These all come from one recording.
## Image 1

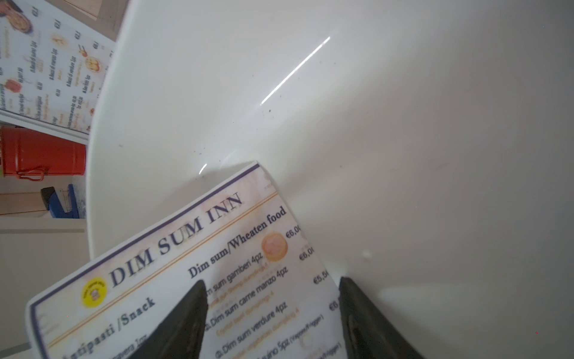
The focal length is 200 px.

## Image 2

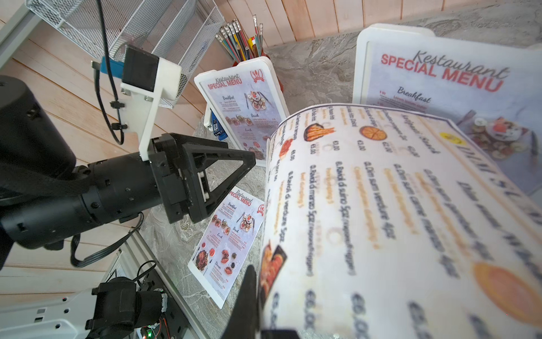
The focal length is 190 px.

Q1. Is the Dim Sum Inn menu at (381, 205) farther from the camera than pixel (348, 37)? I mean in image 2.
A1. nope

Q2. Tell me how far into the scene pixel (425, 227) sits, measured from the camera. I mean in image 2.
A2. 7.3 centimetres

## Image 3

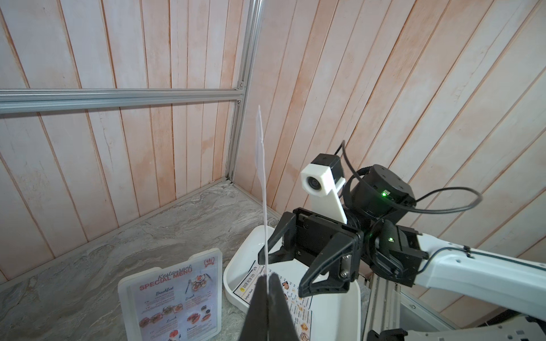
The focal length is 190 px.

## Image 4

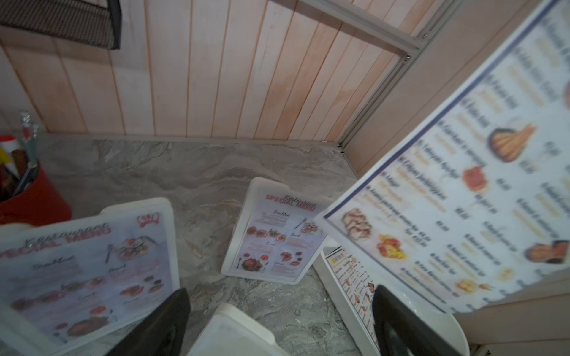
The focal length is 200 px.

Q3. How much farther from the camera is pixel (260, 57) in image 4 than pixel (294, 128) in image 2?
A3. 32.6 centimetres

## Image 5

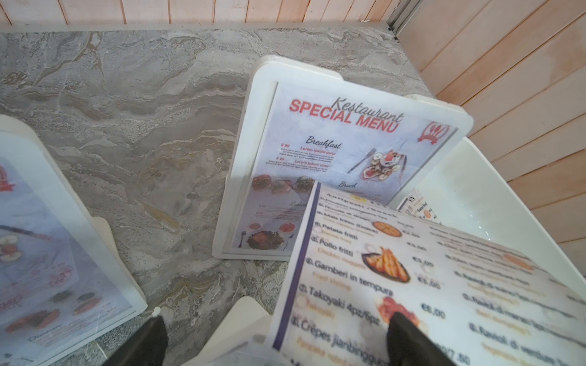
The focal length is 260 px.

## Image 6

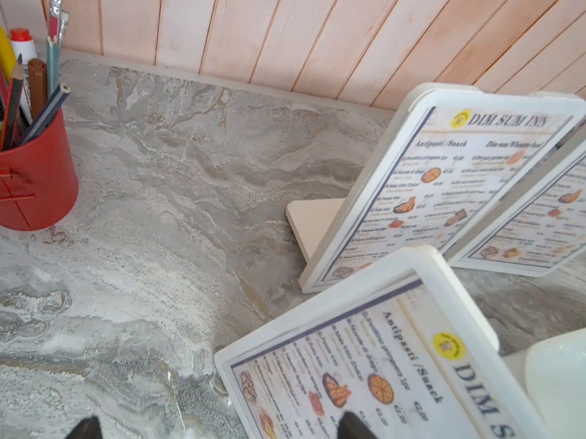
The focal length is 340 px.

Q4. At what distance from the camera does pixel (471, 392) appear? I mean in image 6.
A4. 16.9 centimetres

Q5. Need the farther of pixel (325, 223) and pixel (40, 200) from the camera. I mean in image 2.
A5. pixel (40, 200)

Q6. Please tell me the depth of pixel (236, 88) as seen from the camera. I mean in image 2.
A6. 30.6 centimetres

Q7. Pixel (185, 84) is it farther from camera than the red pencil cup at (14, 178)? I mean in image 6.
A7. yep

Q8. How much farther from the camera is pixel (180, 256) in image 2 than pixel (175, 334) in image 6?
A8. 18.9 centimetres

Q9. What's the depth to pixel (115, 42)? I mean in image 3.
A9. 41.0 centimetres

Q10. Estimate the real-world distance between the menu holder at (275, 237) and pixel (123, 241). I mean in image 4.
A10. 20.5 centimetres

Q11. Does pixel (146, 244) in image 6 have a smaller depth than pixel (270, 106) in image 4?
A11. yep

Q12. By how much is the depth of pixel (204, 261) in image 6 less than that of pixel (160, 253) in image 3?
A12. 20.5 centimetres

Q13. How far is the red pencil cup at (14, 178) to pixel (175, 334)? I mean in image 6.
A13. 18.4 centimetres

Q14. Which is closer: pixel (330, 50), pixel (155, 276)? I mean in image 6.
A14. pixel (155, 276)

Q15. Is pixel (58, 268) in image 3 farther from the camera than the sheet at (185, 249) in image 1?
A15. yep

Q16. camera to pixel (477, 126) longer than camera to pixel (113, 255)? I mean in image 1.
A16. nope

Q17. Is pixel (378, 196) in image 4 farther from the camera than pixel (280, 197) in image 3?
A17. nope

